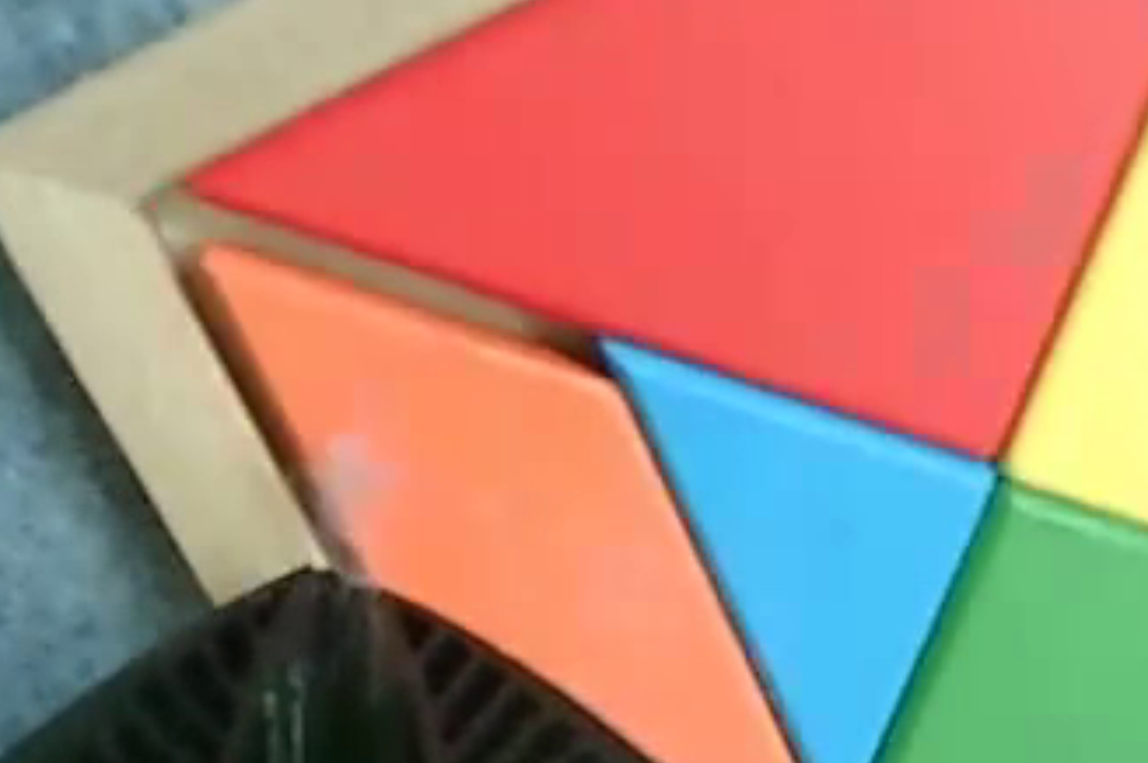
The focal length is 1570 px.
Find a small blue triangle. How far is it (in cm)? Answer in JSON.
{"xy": [831, 530], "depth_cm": 12.8}
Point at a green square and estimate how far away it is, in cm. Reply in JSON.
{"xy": [1107, 708], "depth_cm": 13.3}
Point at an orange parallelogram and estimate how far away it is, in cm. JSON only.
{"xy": [495, 530], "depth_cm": 12.9}
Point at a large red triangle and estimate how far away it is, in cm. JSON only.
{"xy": [831, 75], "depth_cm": 12.0}
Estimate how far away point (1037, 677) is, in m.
0.132
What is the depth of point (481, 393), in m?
0.126
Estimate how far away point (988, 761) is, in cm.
13.3
